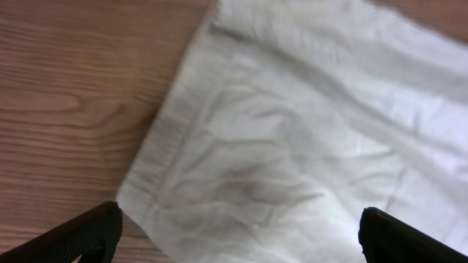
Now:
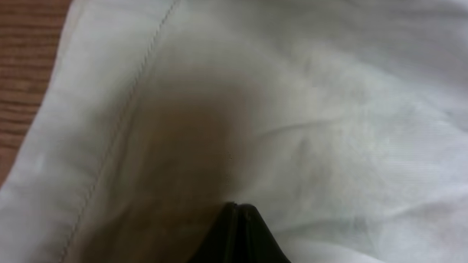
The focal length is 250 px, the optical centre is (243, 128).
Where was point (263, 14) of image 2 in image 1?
[278, 54]
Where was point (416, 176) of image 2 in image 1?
[341, 151]
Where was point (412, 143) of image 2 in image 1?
[343, 134]
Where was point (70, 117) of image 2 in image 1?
[171, 91]
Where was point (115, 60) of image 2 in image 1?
[198, 65]
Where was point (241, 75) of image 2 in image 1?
[261, 84]
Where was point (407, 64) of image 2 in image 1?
[348, 92]
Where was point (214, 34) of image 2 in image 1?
[251, 60]
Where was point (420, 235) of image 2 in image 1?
[336, 180]
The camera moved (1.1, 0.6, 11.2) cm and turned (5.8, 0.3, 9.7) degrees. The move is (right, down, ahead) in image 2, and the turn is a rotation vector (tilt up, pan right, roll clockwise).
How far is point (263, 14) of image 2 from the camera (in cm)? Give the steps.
Match in image 1: (278, 54)
Lens distortion: small
Without the rotation = (278, 54) rotated by (-5.8, -0.3, -9.7) degrees = (265, 76)
Disparity in y = 76 - 14 = 62 px
Pixels from centre = 76 - 128 = -52 px
Depth = (focal length * move down - pixels from centre * move ahead) / disparity = (250 * 0.6 - (-52) * 11.2) / 62 = (150 - (-582.4)) / 62 = 732.4 / 62 = 11.8 cm
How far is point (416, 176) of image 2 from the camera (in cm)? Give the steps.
Match in image 1: (341, 151)
Lens distortion: small
Without the rotation = (341, 151) rotated by (-5.8, -0.3, -9.7) degrees = (345, 160)
Disparity in x = 345 - 416 = -71 px
Pixels from centre = 345 - 243 = 102 px
Depth = (focal length * move right - pixels from centre * move ahead) / disparity = (250 * 1.1 - 102 * 11.2) / (-71) = (275 - 1142.4) / (-71) = -867.4 / (-71) = 12.2 cm
